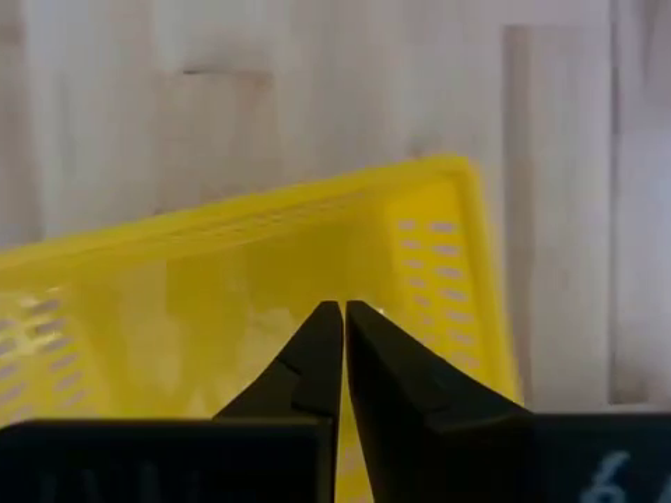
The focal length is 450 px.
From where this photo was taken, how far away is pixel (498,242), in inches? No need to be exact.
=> Looks like 7 in.
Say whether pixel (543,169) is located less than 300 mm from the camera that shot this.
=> Yep.
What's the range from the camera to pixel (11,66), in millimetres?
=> It's 156 mm away.
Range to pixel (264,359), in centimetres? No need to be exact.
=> It's roughly 18 cm from the lens.
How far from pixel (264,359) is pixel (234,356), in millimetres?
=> Roughly 12 mm in a straight line.
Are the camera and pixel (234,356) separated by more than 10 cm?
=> Yep.
